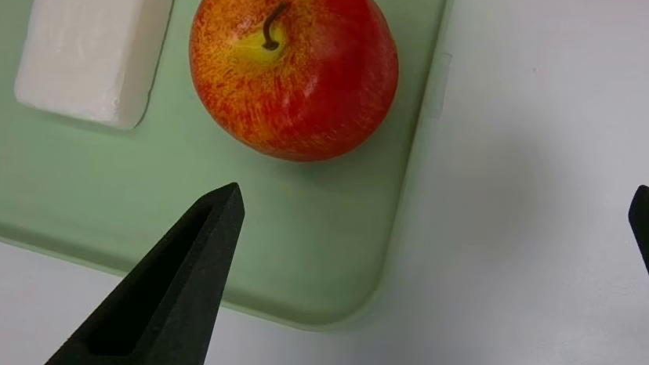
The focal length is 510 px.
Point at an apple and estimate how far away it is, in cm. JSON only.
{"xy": [295, 58], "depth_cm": 17.7}
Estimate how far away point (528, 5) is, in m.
0.235
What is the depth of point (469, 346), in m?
0.231
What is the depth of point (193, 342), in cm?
9.1
